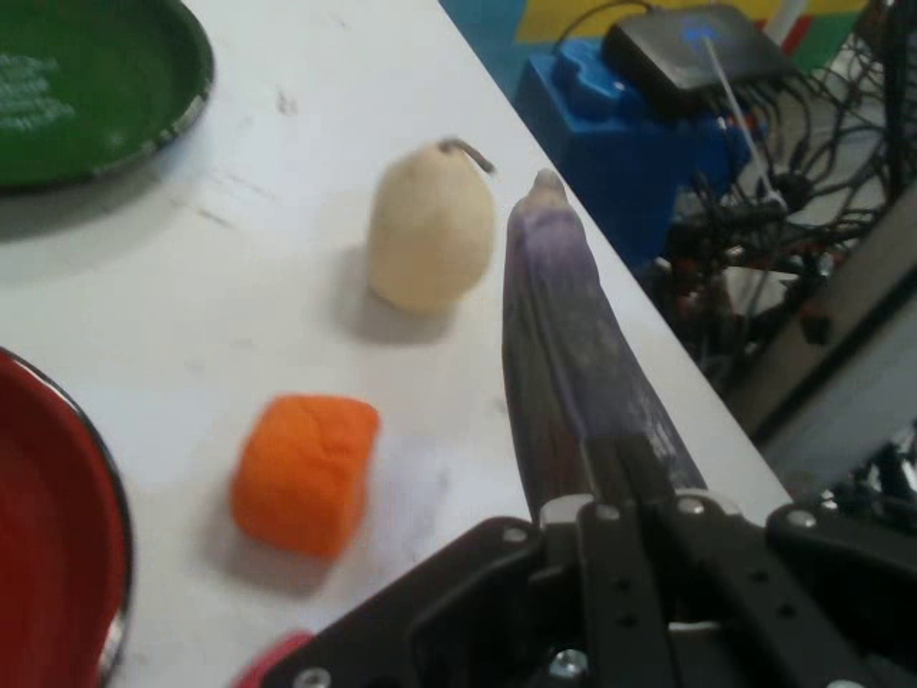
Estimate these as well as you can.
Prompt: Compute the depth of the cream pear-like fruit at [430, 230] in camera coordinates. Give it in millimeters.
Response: About 397 millimeters.

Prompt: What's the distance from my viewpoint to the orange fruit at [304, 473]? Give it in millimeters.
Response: About 321 millimeters.

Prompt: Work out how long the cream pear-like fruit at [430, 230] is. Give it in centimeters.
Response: About 8.7 centimeters.

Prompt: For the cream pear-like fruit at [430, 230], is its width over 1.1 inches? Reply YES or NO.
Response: YES.

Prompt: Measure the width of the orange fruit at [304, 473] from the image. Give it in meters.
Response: About 0.050 meters.

